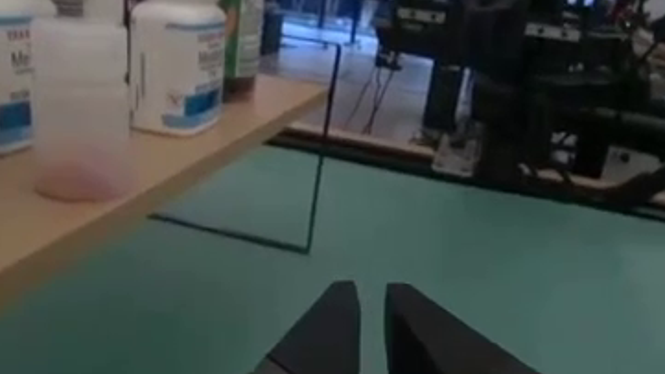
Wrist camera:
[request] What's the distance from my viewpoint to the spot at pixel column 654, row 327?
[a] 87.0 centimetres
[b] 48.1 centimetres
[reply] [b]
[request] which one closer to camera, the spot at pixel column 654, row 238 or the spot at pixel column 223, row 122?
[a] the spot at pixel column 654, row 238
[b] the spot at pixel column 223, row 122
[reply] [b]
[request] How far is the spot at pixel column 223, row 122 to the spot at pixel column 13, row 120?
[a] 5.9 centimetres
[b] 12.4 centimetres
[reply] [b]
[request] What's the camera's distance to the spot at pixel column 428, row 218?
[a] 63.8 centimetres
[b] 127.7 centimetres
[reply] [a]
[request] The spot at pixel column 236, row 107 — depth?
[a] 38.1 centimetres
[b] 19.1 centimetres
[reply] [a]
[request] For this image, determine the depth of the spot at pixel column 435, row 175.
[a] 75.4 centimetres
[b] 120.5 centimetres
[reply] [a]
